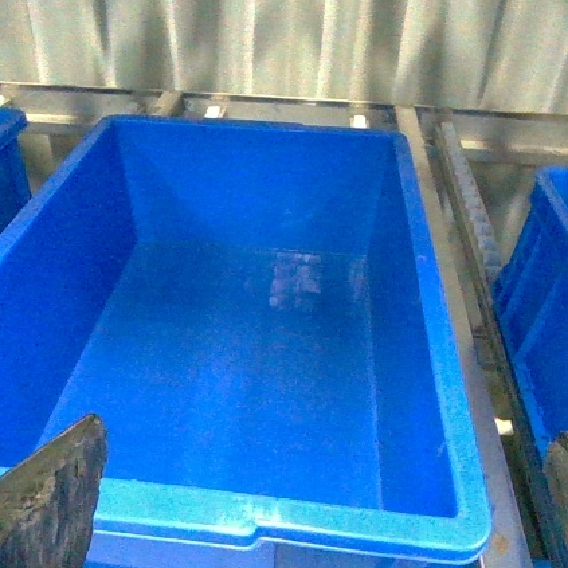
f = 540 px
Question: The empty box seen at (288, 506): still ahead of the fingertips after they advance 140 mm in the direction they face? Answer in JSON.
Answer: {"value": false}

